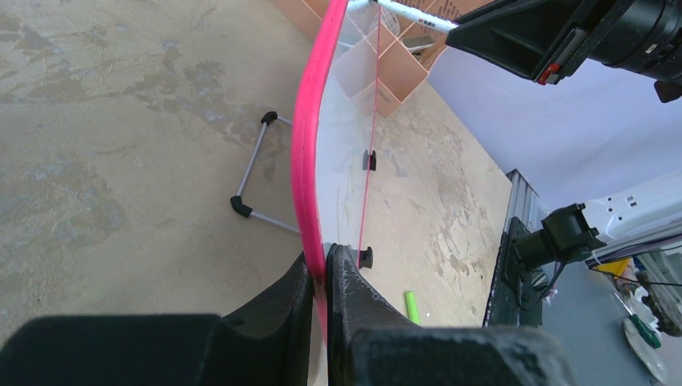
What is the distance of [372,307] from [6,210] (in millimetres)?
292

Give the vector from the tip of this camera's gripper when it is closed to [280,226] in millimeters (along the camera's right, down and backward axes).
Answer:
(-64, 7, -228)

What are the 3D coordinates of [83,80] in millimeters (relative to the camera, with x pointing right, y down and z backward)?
(-243, -107, -315)

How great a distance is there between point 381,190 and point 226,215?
249 millimetres

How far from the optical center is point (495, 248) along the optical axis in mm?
652

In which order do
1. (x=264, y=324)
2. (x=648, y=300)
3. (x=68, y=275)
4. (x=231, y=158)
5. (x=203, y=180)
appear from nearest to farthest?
(x=264, y=324), (x=68, y=275), (x=203, y=180), (x=231, y=158), (x=648, y=300)

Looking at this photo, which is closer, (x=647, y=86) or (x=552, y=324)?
(x=552, y=324)

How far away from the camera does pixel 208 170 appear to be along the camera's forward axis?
0.353m

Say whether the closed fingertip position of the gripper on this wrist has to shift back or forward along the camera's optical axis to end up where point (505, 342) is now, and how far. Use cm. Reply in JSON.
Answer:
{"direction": "back", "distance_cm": 11.4}

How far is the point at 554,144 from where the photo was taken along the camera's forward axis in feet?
2.695

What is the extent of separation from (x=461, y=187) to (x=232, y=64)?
0.469m

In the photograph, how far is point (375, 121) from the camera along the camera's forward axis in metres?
0.594

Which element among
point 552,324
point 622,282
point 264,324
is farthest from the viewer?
point 622,282

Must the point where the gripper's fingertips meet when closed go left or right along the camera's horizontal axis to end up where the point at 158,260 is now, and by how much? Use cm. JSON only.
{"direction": "left", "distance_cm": 14.9}

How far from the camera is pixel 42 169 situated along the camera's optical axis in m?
0.265

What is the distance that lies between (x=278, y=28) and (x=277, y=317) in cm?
56.0

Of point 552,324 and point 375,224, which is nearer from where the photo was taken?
point 375,224

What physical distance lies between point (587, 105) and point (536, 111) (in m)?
0.100

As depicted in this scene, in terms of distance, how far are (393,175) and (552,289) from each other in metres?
0.434

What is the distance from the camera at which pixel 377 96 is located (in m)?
0.598

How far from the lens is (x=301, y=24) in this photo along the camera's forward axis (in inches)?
22.67

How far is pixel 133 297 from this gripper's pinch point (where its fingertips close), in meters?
0.201

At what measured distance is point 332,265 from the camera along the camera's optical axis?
12.0 cm

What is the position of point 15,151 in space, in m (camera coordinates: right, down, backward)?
(-0.251, -0.034, -0.260)

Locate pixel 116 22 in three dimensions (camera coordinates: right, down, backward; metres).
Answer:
(-0.247, -0.187, -0.366)

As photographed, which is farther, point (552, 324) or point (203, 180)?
point (552, 324)

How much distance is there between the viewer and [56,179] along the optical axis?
26.7 centimetres
